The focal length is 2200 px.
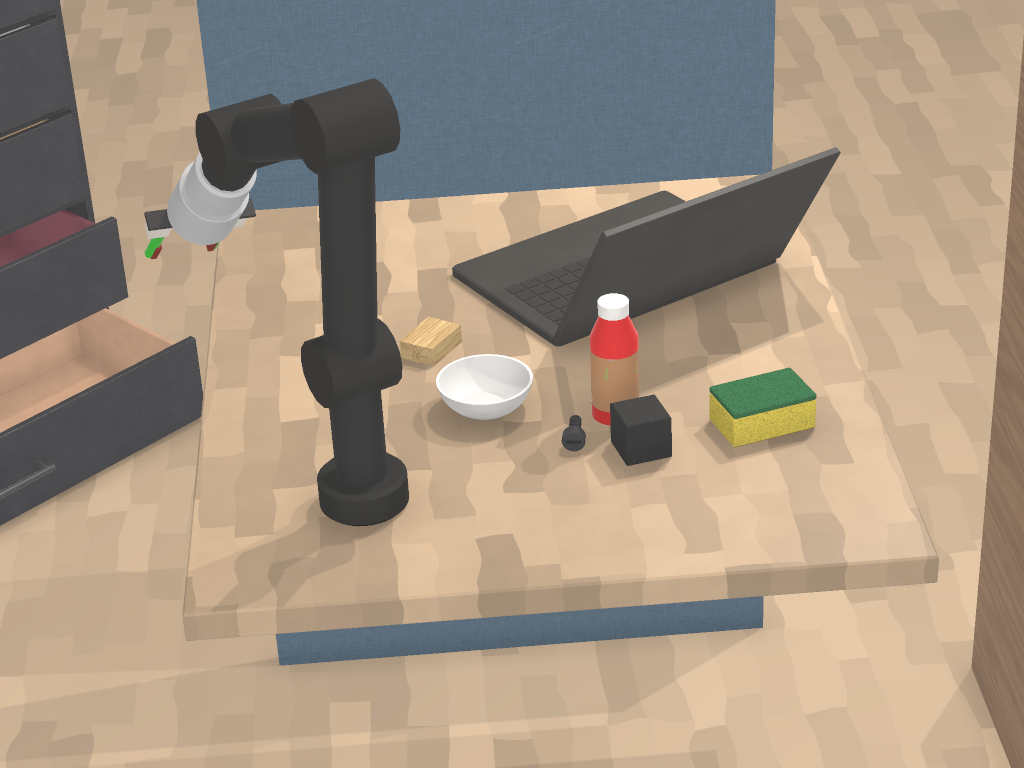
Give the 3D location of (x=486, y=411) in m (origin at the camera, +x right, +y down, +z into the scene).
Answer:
(-0.025, 0.027, 2.143)

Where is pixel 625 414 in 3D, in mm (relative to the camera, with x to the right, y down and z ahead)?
(107, 29, 2087)

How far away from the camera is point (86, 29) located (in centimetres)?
519.1

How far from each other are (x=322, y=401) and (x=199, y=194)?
0.875 feet

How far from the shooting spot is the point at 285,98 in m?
2.667

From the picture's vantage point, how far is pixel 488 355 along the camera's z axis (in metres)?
2.215

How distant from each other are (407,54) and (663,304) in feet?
1.703

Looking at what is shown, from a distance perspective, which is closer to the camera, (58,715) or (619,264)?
(619,264)

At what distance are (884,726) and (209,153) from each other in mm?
1376

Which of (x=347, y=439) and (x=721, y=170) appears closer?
(x=347, y=439)

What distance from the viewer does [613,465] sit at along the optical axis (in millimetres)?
2096

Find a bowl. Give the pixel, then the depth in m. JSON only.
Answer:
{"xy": [484, 385], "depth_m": 2.215}

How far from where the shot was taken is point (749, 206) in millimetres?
2259

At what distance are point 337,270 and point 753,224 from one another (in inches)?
22.83

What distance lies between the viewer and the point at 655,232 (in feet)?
7.168

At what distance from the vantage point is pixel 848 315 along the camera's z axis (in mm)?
3886

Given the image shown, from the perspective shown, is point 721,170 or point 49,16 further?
point 49,16

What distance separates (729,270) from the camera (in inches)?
93.40

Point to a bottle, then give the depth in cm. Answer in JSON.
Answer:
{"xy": [613, 356], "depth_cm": 211.4}
